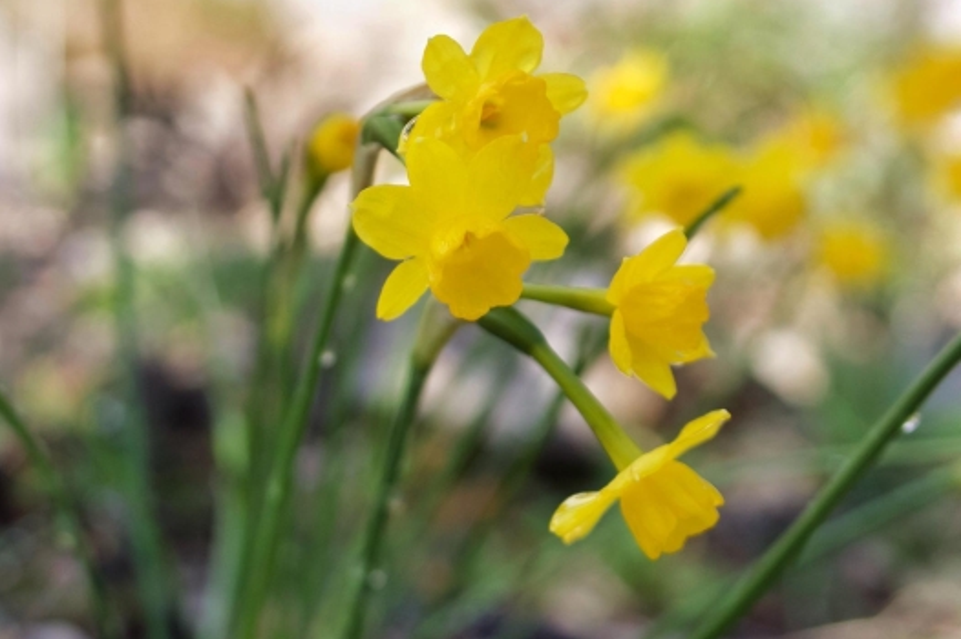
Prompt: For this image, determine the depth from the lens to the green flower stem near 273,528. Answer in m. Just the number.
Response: 0.178

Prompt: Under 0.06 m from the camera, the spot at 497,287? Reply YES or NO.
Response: NO

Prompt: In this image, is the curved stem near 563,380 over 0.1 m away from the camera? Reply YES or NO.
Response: YES

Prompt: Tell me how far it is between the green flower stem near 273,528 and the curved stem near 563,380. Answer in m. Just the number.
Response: 0.045

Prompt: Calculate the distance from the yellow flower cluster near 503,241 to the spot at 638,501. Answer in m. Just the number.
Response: 0.030

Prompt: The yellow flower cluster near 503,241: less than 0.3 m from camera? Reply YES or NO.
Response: YES

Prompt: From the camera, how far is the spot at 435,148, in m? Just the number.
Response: 0.141

